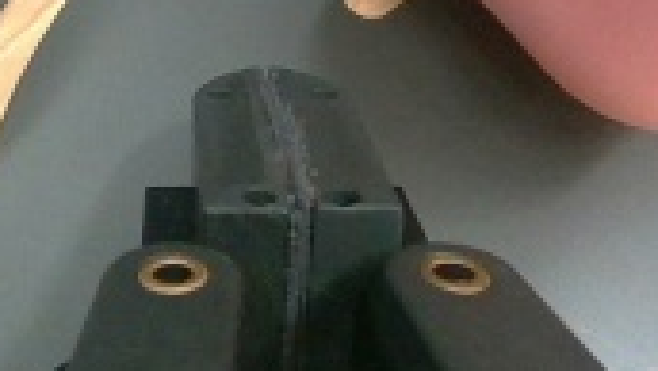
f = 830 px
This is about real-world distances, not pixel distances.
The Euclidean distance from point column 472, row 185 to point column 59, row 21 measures 0.064 m.
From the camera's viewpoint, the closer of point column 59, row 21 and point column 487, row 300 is point column 487, row 300.
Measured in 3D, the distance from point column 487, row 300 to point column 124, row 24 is 0.074 m.
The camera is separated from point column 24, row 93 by 0.111 m.
